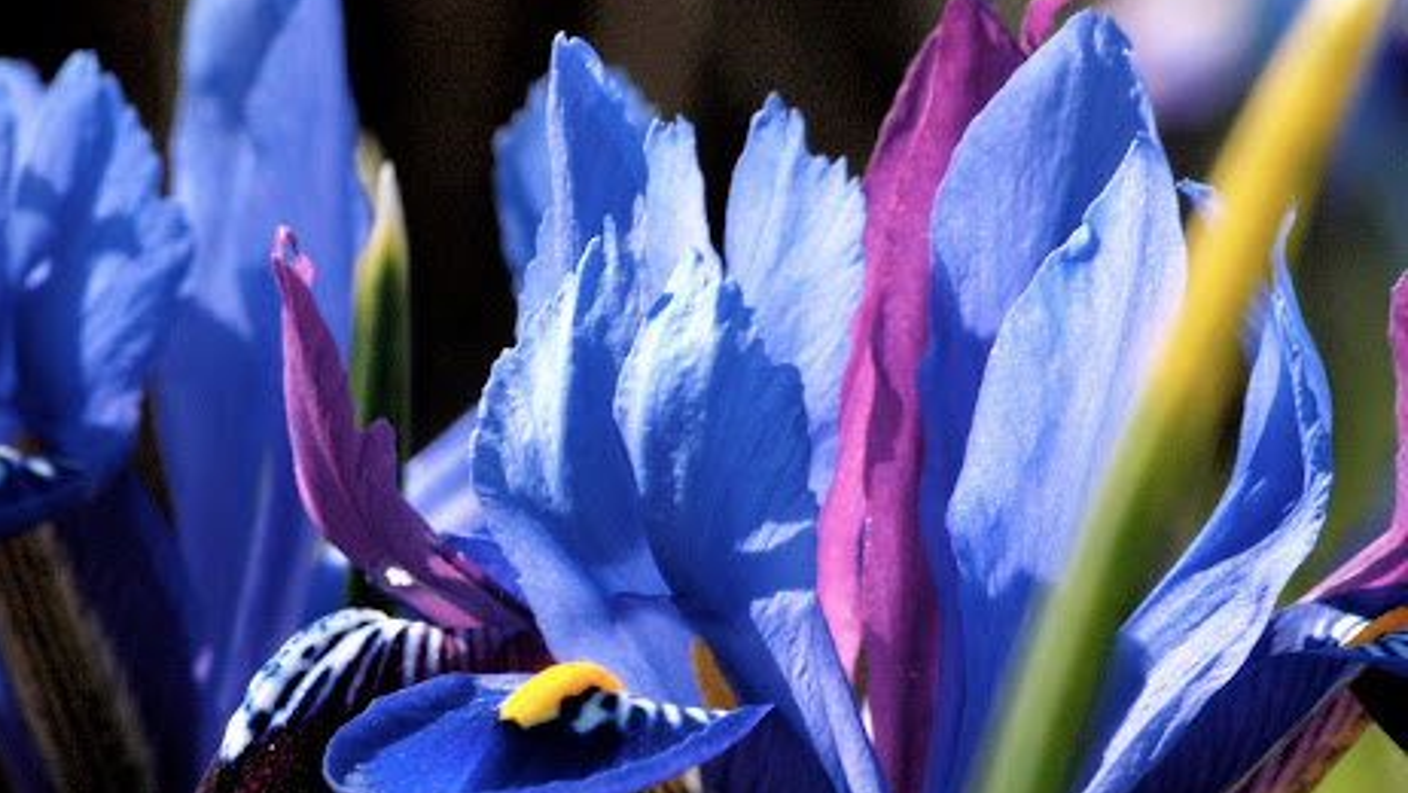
Tell me the distance between the camera and the spot at (x=1366, y=587). Use millimetres. ~165 millimetres
Is the camera closer to the magenta petal at pixel (x=888, y=404) than to the upright blue petal at pixel (x=236, y=306)? Answer yes or no. yes
What is the distance between the camera and the iris petal at pixel (x=513, y=760) (millimetres)? ~160 millimetres
What is the distance between the camera and the spot at (x=629, y=437) (millimetres)? ~164 millimetres
How far from the camera would you say the spot at (x=586, y=681) is (millimetres)? ~165 millimetres
What's the depth to the spot at (x=77, y=577) (millimetres)? ~206 millimetres
So how far is the iris petal at pixel (x=513, y=760) from the upright blue petal at pixel (x=236, y=306) (millimetres)? ~60 millimetres
